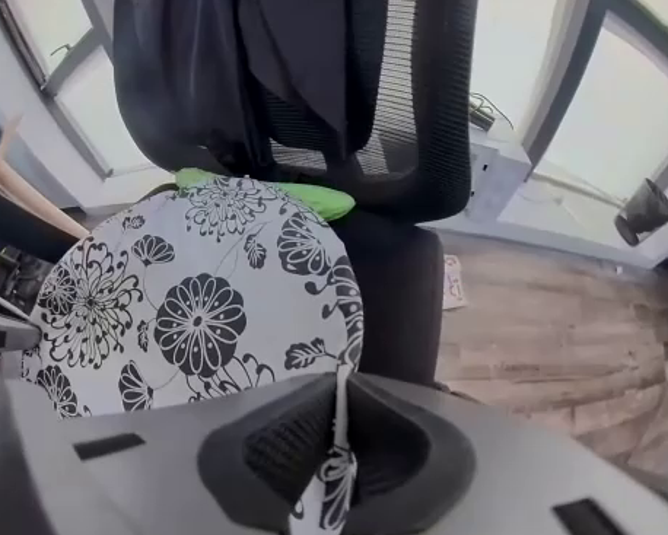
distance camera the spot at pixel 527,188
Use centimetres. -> 67.5 cm or so.
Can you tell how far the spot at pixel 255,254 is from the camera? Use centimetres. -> Approximately 16.2 cm.
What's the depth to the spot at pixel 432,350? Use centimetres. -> 14.9 cm from the camera.
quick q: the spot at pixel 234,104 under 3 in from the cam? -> Nope
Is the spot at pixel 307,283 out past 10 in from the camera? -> Nope
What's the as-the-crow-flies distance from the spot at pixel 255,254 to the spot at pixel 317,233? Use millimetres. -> Roughly 50 mm in a straight line.
